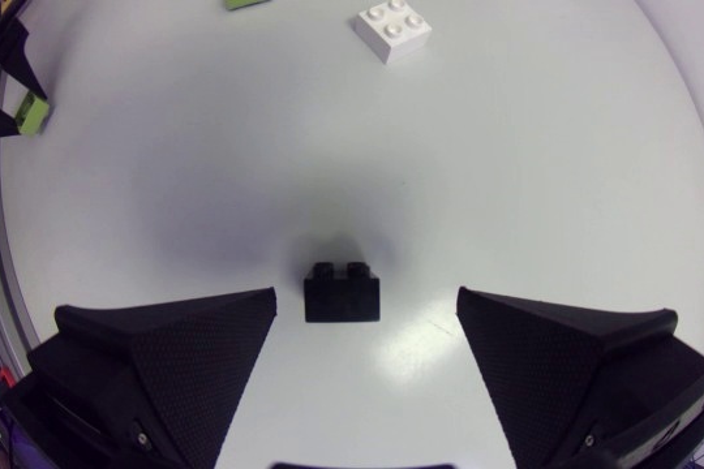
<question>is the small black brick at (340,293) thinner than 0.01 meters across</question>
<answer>no</answer>
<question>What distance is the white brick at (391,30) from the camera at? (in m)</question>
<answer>0.139</answer>
